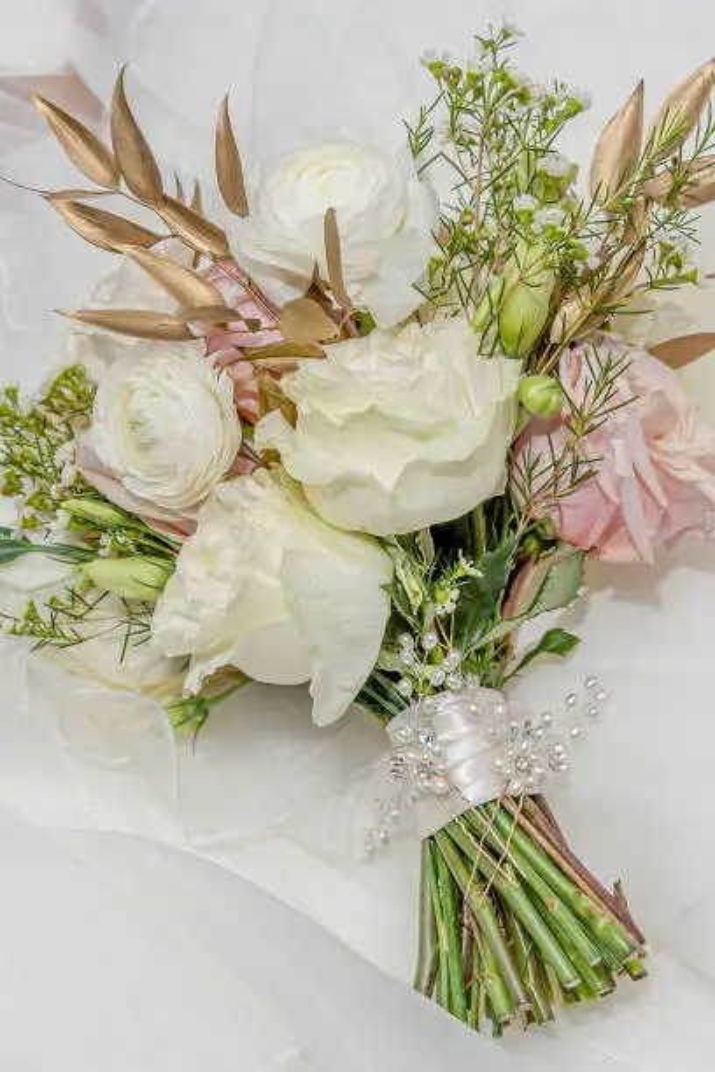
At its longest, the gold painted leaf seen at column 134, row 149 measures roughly 4.5 centimeters.
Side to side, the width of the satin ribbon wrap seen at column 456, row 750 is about 4.8 centimeters.
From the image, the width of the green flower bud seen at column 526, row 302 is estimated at 1.4 centimeters.
